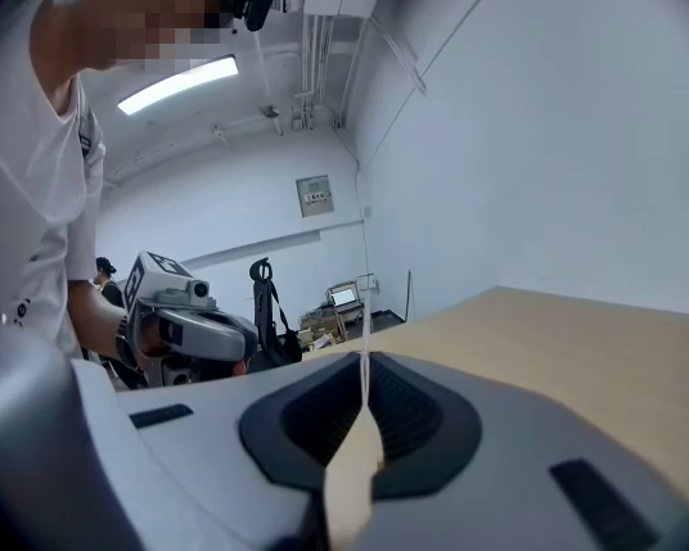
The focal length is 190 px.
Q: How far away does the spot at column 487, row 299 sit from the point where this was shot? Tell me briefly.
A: Depth: 0.72 meters.
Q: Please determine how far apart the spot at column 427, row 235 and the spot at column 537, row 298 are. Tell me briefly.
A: approx 0.91 meters
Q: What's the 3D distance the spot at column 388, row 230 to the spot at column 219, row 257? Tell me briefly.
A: About 2.33 meters apart.
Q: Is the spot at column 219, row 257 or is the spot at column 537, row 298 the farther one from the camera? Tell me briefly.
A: The spot at column 219, row 257, I'd say.
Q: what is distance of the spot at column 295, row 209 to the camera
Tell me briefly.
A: Close to 2.51 meters.
